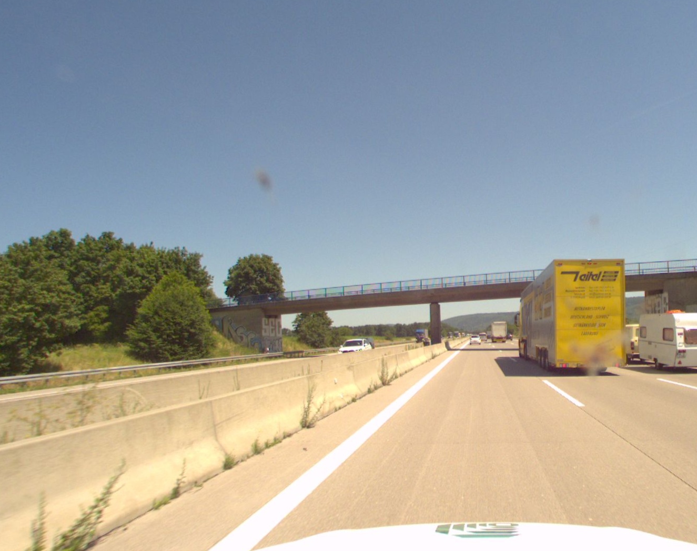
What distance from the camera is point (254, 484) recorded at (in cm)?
546

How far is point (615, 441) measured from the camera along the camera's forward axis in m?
6.12

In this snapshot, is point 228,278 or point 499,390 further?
point 228,278

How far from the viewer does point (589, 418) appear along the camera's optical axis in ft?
26.4

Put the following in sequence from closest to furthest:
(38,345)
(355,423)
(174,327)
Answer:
1. (355,423)
2. (38,345)
3. (174,327)

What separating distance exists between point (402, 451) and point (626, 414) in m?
4.65

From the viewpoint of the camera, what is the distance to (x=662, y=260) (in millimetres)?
38939

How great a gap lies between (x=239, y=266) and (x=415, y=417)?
239ft

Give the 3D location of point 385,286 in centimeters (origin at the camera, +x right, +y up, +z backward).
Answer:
(432, -117, -5455)

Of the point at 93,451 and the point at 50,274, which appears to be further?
the point at 50,274

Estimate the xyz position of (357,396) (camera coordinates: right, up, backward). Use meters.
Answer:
(0.30, -2.91, -12.46)

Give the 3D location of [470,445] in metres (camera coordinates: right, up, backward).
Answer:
(1.67, -2.29, -6.63)

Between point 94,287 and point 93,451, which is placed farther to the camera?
point 94,287

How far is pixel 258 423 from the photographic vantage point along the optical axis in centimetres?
760

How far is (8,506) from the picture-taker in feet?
12.8

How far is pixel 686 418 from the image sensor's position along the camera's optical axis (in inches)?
296

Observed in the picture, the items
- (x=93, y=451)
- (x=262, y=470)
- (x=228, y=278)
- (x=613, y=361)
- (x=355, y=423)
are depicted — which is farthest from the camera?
(x=228, y=278)

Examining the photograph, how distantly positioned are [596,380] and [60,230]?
7555 cm

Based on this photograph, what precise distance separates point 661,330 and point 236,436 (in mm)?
17039

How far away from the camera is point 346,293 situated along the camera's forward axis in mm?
64718

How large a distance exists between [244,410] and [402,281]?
4669 cm

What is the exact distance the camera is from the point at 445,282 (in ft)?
166

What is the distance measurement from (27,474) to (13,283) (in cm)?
3629
